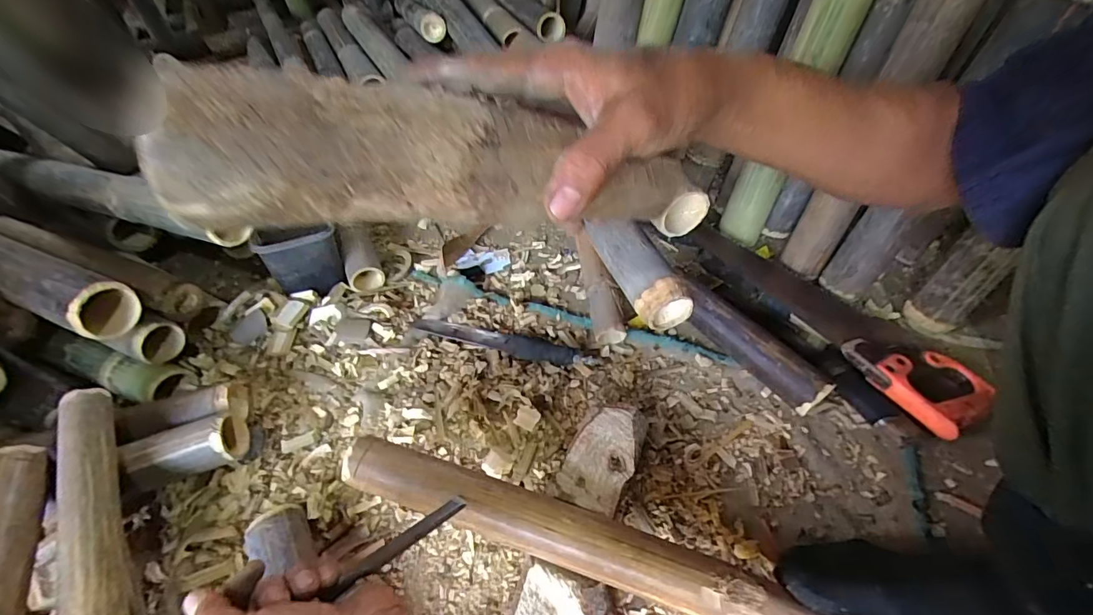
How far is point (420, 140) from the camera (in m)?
0.216
